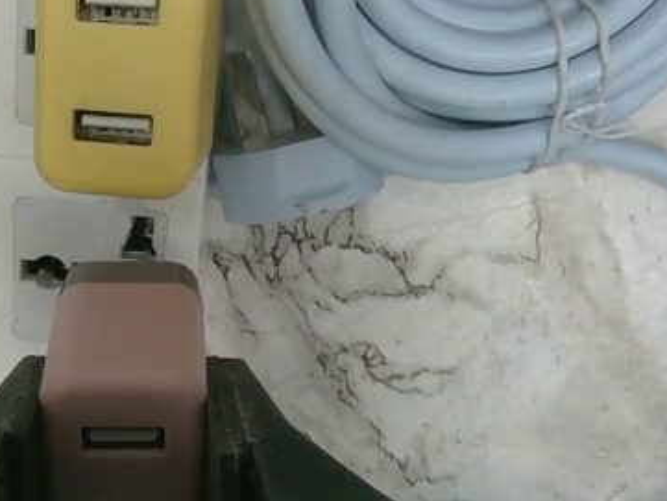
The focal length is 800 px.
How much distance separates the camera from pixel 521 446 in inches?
8.94

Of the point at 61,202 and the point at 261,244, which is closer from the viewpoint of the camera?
the point at 61,202

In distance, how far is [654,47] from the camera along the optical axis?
16.3 cm

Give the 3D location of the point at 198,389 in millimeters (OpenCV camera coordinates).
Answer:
(-19, 20, 113)

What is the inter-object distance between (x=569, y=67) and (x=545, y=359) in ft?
0.28

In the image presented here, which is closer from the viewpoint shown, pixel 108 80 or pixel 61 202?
pixel 108 80

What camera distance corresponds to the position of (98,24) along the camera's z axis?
115 millimetres

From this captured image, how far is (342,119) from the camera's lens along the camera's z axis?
0.503 ft

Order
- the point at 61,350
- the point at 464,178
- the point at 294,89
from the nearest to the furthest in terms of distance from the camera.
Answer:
the point at 61,350 → the point at 294,89 → the point at 464,178

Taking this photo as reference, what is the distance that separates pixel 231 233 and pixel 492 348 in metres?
0.07

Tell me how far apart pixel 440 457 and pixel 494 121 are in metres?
0.10

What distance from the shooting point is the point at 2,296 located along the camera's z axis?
0.559 ft

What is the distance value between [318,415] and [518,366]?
53mm

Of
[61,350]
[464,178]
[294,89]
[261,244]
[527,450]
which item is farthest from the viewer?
[527,450]

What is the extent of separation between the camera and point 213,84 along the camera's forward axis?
5.31 inches

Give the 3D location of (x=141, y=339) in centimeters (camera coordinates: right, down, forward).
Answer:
(-2.9, 1.3, 11.8)

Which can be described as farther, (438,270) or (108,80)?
(438,270)

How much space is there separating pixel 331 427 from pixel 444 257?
55mm

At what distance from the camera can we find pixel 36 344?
0.17 m

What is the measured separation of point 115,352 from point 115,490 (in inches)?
0.81

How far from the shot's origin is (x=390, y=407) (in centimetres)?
22.0

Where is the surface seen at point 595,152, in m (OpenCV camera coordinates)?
(0.058, -0.022, 0.198)

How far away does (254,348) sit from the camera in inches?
8.34
